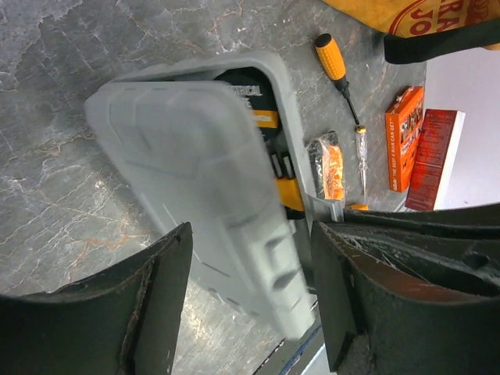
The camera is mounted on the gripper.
Distance from the fingertips to the screwdriver at pixel (326, 48): 261 millimeters.
